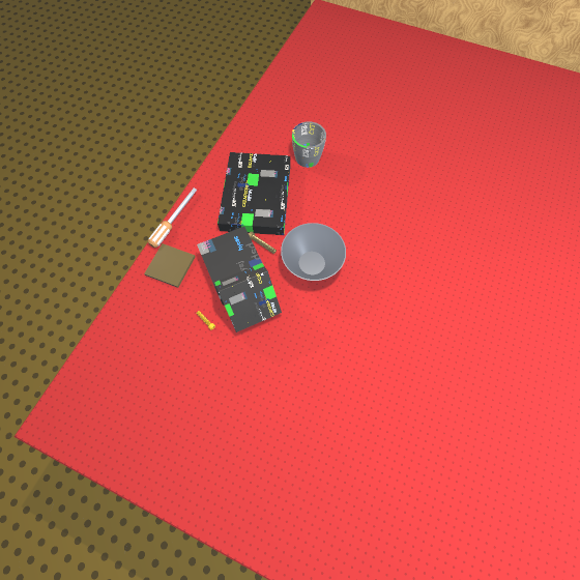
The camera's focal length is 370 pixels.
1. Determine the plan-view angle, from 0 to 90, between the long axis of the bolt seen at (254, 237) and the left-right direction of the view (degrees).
37
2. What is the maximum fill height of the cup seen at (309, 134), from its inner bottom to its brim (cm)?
5
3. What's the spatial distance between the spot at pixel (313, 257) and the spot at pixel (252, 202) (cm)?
13
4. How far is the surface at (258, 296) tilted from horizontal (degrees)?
53
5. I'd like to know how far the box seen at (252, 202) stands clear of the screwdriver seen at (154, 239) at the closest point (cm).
5
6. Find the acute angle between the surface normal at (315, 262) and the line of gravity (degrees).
0
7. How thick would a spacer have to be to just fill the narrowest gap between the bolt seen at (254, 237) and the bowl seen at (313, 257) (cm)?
3
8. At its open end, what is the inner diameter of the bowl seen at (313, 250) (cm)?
9
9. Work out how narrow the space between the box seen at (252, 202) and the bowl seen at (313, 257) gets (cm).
3
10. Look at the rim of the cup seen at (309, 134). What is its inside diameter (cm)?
5
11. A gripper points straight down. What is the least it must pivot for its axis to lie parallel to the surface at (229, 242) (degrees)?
90
